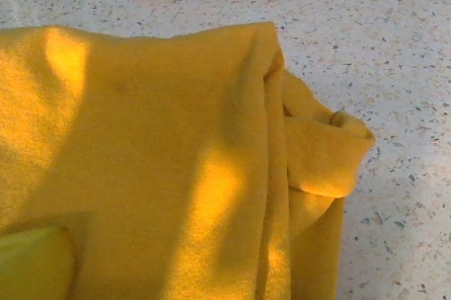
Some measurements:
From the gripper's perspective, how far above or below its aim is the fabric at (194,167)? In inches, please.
The gripper's vertical error to the fabric at (194,167), expressed in its own frame, is 0.5 inches up.
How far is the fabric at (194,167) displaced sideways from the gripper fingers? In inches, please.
Measured sideways from the fingers, the position of the fabric at (194,167) is 0.8 inches left.
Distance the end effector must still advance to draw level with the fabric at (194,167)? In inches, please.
For the fingertips to be even with the fabric at (194,167), the arm must advance 0.7 inches.
